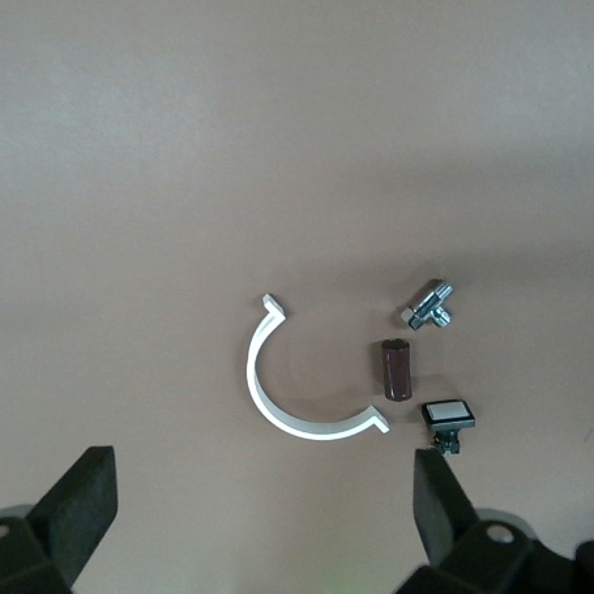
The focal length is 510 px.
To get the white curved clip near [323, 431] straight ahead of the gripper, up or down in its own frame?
down
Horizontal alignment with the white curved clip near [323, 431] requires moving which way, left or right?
right
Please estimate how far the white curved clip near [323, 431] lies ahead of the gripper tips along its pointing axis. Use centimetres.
38.7
